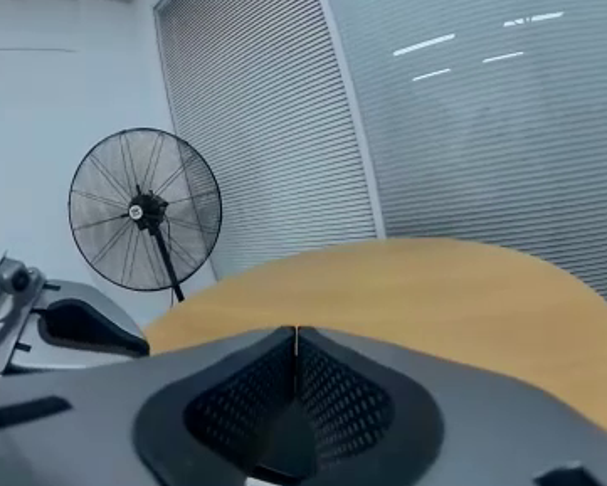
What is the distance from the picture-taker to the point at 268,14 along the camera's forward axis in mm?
779

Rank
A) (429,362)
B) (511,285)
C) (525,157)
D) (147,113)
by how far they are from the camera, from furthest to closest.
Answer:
(147,113), (525,157), (511,285), (429,362)

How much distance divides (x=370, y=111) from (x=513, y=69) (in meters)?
0.470

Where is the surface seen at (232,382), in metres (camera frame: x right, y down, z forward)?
(-0.022, 0.045, 0.076)

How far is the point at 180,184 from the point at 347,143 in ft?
2.373

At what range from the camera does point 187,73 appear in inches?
42.75

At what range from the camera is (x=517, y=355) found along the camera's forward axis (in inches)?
10.60

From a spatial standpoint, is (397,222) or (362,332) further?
(397,222)

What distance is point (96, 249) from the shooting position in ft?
3.142

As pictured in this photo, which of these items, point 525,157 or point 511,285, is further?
point 525,157

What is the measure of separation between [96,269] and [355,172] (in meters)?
1.201

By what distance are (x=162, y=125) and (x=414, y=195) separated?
4.492ft

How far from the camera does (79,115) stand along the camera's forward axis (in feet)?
3.203

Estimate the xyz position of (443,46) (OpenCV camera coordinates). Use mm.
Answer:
(428, -583, 571)

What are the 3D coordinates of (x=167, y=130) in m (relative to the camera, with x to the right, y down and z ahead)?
(-0.784, -0.628, 1.252)

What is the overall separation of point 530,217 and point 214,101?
1372 mm

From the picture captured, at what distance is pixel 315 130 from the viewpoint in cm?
89.0

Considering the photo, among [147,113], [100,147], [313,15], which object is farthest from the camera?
[147,113]

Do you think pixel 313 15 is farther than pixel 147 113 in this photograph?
No

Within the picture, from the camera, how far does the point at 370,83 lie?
2.384ft

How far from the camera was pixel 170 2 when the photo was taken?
3.163 feet

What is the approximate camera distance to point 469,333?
34.3 centimetres

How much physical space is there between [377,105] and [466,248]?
20.81 inches
